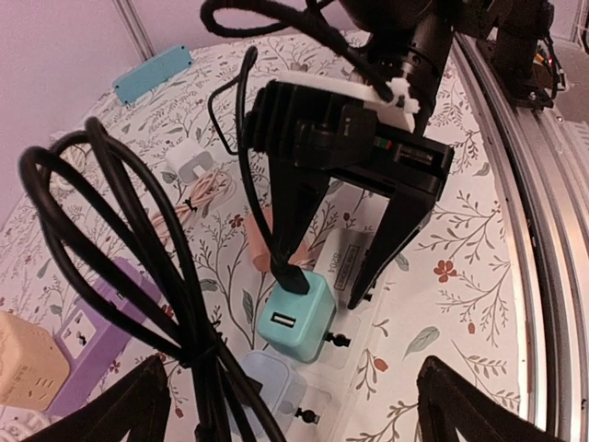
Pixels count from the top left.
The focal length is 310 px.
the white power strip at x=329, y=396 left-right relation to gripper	right
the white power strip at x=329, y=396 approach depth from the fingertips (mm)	42
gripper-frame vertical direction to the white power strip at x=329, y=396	down
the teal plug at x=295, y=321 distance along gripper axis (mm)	46
